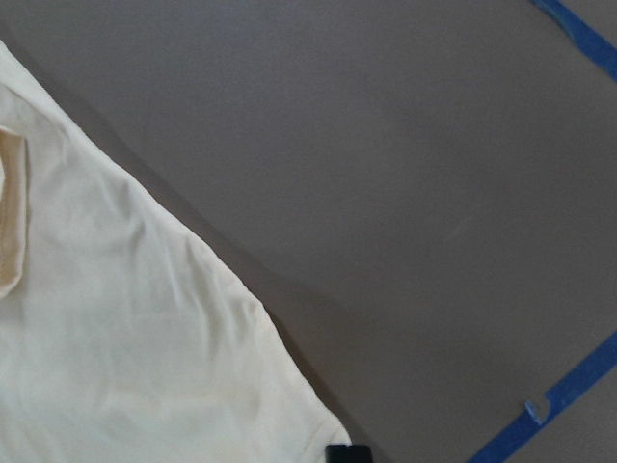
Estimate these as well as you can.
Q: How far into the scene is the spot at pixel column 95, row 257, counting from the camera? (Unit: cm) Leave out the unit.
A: 23
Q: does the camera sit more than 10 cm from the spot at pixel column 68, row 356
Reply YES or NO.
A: YES
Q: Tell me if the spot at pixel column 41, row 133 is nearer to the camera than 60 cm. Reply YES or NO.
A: YES
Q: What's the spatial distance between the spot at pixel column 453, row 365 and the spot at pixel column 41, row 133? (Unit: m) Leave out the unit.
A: 0.24
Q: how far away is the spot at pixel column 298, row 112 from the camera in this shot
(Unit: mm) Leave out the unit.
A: 213
